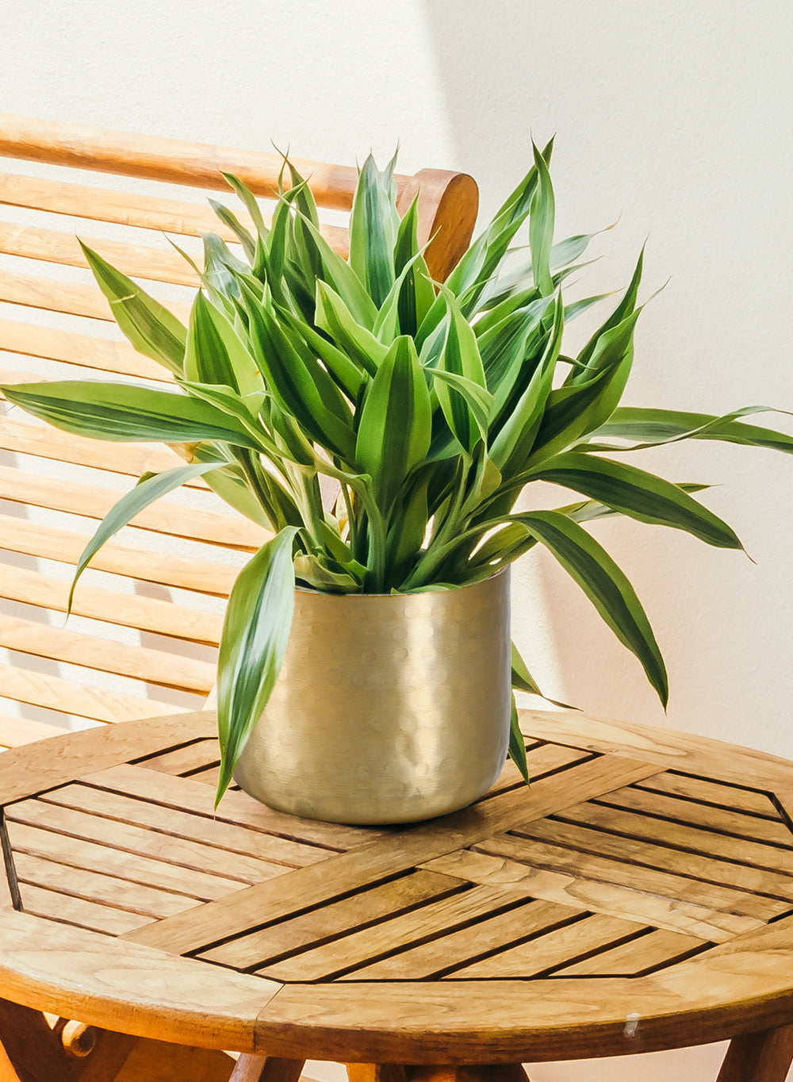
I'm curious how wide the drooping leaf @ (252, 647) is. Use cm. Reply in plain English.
To fit around the drooping leaf @ (252, 647), the fingers should spread 4 cm.

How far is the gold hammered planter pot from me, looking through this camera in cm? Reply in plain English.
The gold hammered planter pot is at a depth of 137 cm.

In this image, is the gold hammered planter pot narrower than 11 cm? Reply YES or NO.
NO.

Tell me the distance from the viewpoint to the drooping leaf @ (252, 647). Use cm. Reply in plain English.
The estimated depth of the drooping leaf @ (252, 647) from the camera is 129 cm.

